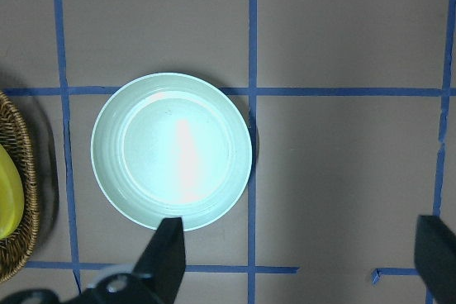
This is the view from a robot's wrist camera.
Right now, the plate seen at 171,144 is 14.1 inches from the gripper tips.
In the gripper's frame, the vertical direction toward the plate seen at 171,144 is down.
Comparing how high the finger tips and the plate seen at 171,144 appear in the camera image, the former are lower.
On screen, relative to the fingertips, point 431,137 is higher.
